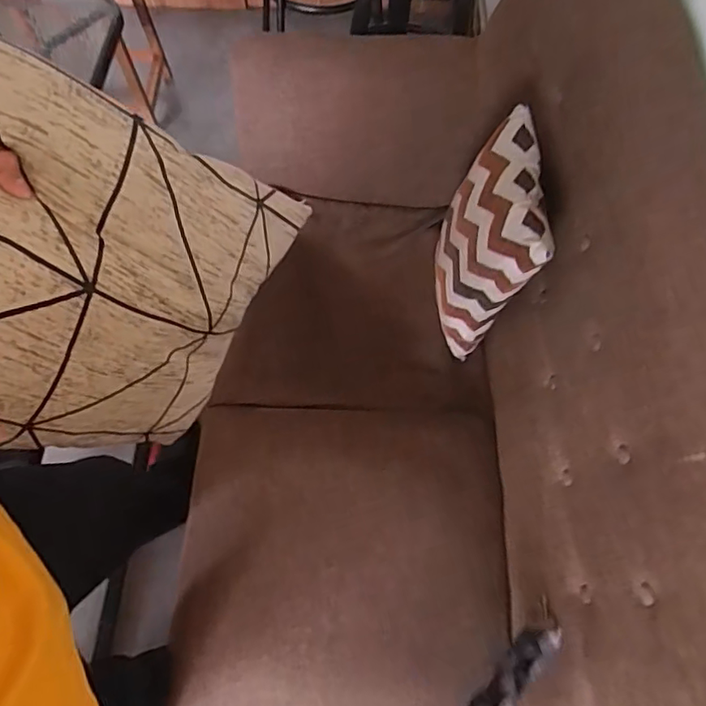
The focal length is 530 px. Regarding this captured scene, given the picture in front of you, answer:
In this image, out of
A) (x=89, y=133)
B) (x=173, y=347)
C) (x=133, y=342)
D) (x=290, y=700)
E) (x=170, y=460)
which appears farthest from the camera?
(x=170, y=460)

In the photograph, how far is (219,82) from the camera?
5.884 feet

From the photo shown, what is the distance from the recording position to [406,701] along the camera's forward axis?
0.75 m

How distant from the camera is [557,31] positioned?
32.81 inches

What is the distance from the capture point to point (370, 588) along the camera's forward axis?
79.3cm

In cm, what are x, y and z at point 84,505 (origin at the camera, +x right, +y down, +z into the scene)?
(-38.4, 21.8, 76.2)

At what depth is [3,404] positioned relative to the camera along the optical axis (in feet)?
1.49

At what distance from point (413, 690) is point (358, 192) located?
918 mm

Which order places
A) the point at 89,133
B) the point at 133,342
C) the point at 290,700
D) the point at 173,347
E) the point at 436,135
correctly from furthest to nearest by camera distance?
the point at 436,135 → the point at 290,700 → the point at 173,347 → the point at 133,342 → the point at 89,133

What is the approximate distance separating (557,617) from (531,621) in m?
0.05

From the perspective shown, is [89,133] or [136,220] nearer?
[89,133]

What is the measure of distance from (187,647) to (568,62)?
105.5 centimetres

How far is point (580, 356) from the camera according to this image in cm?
74.0

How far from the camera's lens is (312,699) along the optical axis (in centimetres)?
74.5

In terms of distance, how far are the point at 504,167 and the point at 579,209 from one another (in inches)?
5.28

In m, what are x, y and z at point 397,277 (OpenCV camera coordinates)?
(0.094, -0.162, 1.136)

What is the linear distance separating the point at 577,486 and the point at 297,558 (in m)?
0.42

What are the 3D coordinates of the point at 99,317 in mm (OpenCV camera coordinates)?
(-217, -30, 454)

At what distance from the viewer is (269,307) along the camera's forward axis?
1096 mm

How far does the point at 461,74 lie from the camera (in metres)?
0.96

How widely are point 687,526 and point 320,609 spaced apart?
1.668ft

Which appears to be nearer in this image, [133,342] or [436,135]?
[133,342]

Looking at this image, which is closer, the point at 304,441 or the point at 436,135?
the point at 304,441
